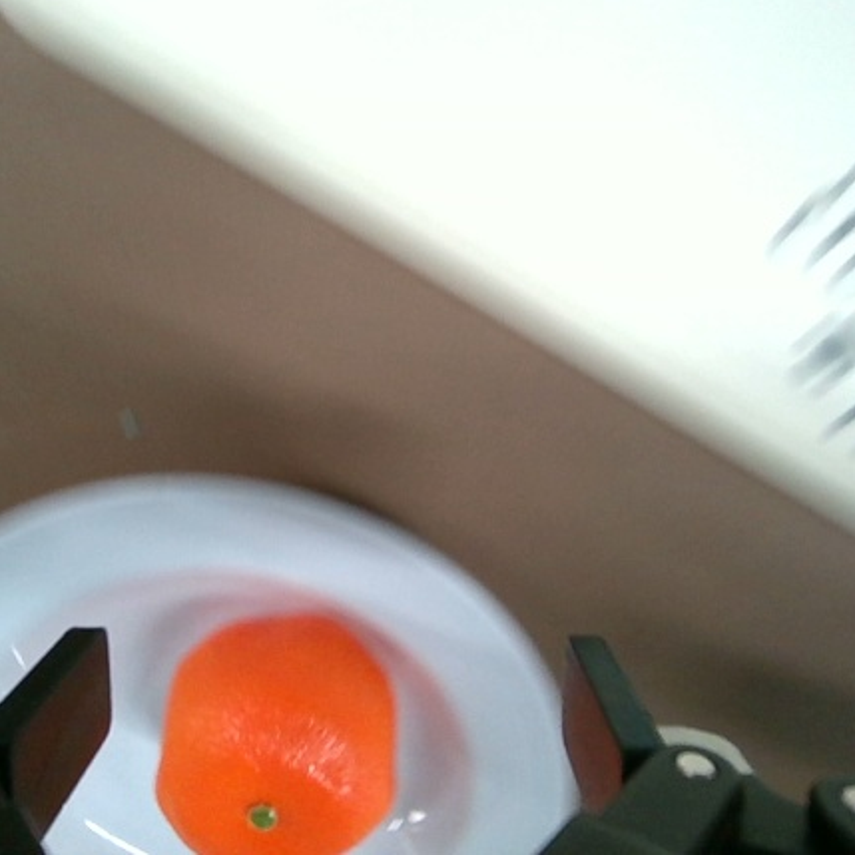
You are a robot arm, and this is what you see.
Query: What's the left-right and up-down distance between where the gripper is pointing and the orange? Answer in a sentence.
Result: 18 mm left and 37 mm down should do it.
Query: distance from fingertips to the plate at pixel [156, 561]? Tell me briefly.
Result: Estimated at 95 mm.
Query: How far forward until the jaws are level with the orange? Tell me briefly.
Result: 29 mm from the fingertips.
